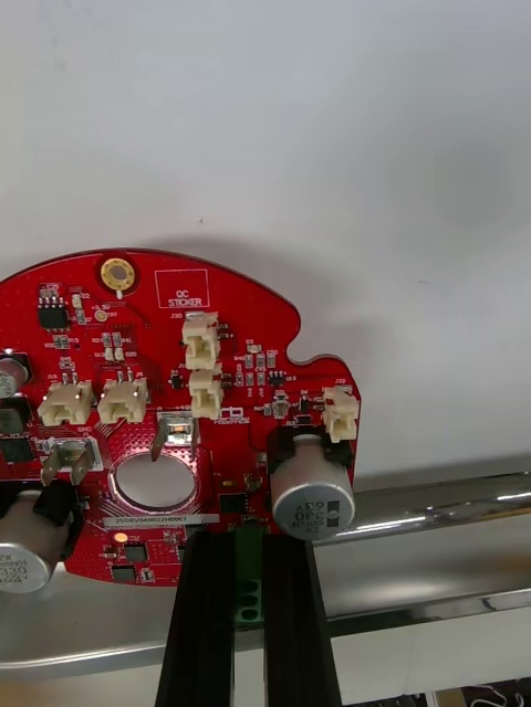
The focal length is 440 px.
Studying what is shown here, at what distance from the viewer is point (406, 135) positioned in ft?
0.300

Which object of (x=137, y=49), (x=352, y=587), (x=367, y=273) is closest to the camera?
(x=137, y=49)

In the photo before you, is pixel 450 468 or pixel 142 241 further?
pixel 450 468

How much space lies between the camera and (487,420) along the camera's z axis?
5.21 inches

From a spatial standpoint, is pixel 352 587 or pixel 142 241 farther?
pixel 352 587

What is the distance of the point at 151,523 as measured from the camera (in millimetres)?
111

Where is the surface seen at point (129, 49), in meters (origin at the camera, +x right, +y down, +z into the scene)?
(-0.023, -0.055, 0.080)

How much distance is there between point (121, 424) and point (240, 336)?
0.034m

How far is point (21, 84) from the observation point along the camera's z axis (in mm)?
82

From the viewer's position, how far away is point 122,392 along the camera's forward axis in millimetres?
91

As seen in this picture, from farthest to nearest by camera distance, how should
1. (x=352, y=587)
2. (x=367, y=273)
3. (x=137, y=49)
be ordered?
1. (x=352, y=587)
2. (x=367, y=273)
3. (x=137, y=49)

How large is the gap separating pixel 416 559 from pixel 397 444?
0.120 feet

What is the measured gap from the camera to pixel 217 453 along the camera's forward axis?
0.339ft

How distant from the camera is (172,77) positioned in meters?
0.083

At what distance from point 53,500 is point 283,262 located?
0.076 m

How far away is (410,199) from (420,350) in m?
0.041

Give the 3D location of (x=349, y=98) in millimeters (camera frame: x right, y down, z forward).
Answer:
(19, -49, 87)

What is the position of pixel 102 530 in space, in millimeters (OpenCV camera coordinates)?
(-39, 49, 111)

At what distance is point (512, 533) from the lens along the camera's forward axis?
13.8 cm

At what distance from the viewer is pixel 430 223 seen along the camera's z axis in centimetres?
10.1

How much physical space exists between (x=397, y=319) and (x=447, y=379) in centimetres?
2.6

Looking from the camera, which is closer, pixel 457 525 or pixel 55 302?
pixel 55 302

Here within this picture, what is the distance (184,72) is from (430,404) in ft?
0.348
